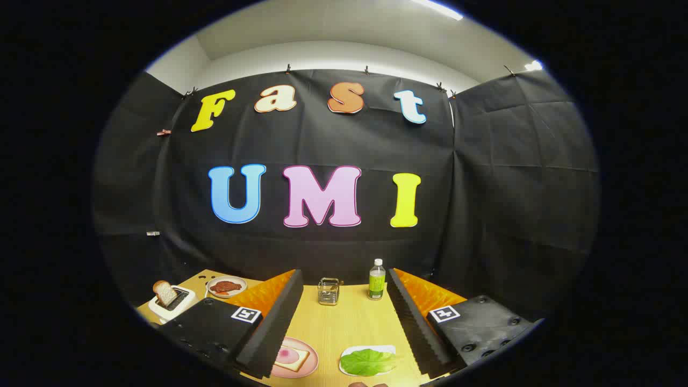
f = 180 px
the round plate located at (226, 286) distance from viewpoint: 21.5 inches
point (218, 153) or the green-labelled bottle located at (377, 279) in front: The green-labelled bottle located at (377, 279)
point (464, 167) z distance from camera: 34.5 inches
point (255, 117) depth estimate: 29.1 inches
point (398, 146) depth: 33.5 inches
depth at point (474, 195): 31.5 inches
